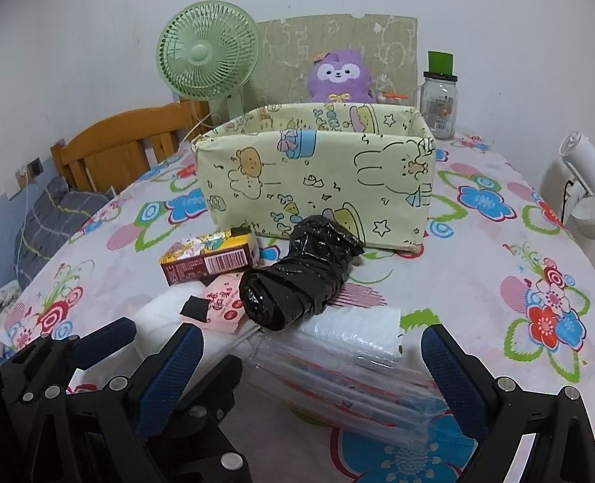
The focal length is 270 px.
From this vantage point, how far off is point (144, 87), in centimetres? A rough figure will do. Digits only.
66

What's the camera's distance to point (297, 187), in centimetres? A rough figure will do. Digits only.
21

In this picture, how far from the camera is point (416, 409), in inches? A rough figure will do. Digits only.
4

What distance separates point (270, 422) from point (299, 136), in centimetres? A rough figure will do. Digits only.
18

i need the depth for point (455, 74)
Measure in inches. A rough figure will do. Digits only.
19

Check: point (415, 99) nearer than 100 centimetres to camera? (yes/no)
yes

